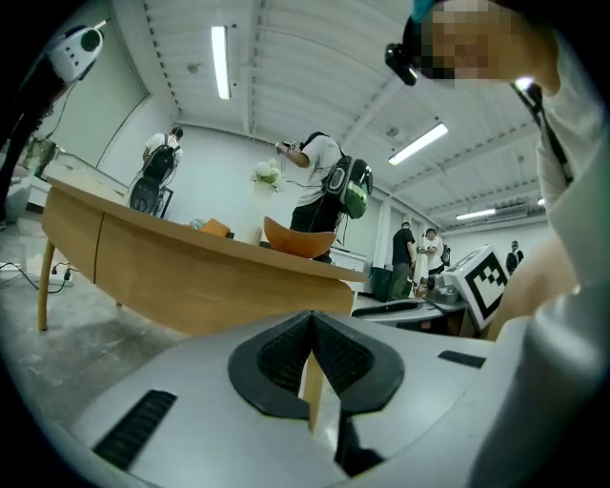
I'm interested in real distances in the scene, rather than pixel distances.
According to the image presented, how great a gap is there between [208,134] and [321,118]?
7.801ft

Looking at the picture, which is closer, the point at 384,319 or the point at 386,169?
the point at 384,319

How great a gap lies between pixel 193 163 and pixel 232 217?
1.450 meters

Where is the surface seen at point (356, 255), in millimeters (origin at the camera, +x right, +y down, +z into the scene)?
(860, 242, 2473)

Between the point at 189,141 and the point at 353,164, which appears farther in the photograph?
the point at 189,141

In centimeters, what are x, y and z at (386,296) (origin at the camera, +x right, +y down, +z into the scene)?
(156.5, 109.8, 258.5)

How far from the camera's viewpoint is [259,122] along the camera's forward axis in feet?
7.494

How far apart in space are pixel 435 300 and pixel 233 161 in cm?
327.8

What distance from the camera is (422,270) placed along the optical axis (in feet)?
11.942

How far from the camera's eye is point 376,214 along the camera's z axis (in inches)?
137.35

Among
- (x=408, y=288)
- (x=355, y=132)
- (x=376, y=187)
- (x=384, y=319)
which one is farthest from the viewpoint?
(x=376, y=187)

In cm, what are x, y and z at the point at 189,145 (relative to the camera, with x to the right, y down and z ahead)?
(-247.7, -202.1, 213.5)

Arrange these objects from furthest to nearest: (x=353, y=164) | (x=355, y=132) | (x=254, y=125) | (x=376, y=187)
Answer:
(x=376, y=187) > (x=254, y=125) > (x=355, y=132) > (x=353, y=164)

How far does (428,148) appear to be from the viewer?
1.824 m

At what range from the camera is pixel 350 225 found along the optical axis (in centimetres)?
321.1

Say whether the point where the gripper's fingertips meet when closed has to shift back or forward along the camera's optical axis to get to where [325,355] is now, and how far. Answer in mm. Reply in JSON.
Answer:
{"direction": "back", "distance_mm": 27}

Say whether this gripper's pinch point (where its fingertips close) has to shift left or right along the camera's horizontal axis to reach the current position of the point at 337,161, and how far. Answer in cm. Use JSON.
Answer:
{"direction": "right", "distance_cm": 20.0}

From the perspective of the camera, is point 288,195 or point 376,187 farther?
point 376,187

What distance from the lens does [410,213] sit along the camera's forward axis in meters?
3.761

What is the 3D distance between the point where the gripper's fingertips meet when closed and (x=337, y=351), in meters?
0.038

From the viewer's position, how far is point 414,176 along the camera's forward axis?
2.662 metres

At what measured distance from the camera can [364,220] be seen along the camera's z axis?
3.352m

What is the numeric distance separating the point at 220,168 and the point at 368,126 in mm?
2782

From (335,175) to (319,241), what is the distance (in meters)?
0.643

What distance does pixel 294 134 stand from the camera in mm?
2510

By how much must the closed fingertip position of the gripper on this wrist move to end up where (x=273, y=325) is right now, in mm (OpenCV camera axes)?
(-30, -1, -29)

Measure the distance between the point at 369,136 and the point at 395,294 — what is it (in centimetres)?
285.5
